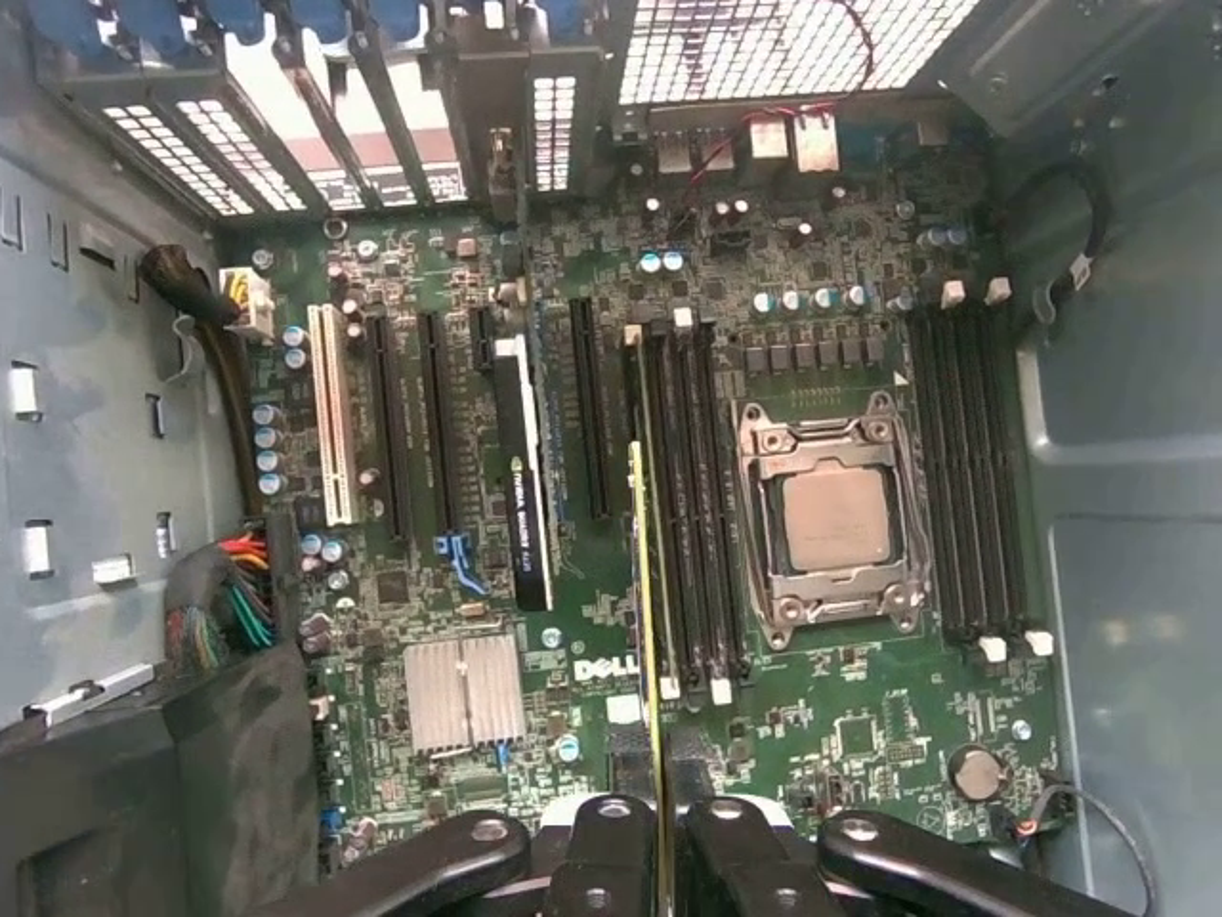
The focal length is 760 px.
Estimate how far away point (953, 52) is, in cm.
26.5
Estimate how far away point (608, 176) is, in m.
0.32
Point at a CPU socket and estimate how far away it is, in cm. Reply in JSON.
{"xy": [837, 539], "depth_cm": 31.2}
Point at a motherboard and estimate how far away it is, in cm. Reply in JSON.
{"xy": [728, 514], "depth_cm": 31.4}
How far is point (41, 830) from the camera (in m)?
0.16
